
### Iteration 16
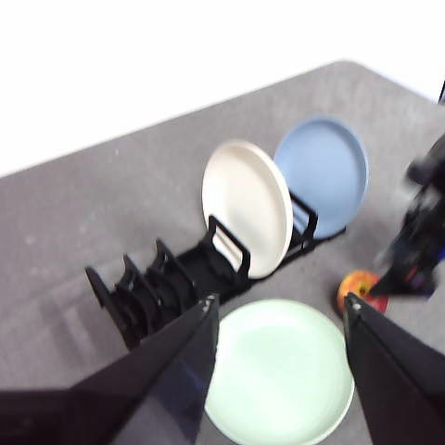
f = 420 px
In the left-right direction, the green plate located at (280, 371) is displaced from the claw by 3 mm left.
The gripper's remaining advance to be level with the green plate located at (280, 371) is 331 mm.

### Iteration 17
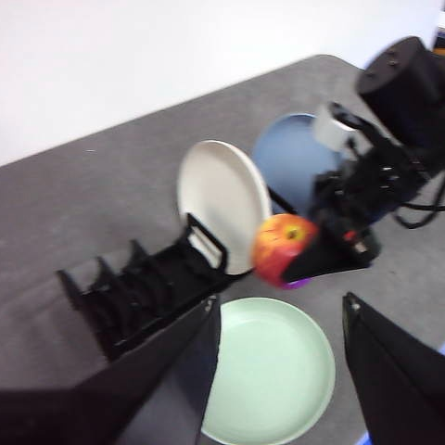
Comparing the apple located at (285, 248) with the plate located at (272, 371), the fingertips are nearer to the apple.
